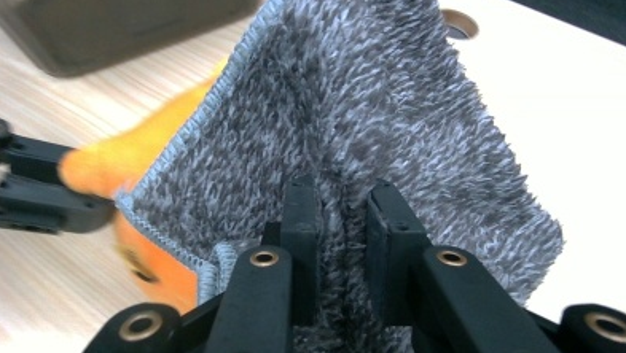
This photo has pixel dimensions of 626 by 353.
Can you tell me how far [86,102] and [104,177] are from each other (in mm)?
166

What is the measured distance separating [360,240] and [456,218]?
0.052 meters

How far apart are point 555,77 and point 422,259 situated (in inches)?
13.39

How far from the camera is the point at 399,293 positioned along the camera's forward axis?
0.256 feet

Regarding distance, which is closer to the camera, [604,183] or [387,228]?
[387,228]

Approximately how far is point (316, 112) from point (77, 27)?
23.9cm

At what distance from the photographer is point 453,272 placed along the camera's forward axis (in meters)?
0.066

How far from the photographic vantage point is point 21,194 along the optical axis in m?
0.123

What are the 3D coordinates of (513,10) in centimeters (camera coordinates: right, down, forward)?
(21.6, -18.0, 37.6)

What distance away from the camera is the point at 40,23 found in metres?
0.227

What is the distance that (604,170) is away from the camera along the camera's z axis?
10.56 inches

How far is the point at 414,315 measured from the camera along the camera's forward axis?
7.5cm

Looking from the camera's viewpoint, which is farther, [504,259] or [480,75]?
[480,75]

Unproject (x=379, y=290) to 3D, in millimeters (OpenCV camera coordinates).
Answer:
(16, 26, 80)

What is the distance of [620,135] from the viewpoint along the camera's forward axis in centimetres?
29.0

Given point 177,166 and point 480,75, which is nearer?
point 177,166

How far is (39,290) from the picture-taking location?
0.185 m

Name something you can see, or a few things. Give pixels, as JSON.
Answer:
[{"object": "grey cloth", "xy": [386, 110]}]
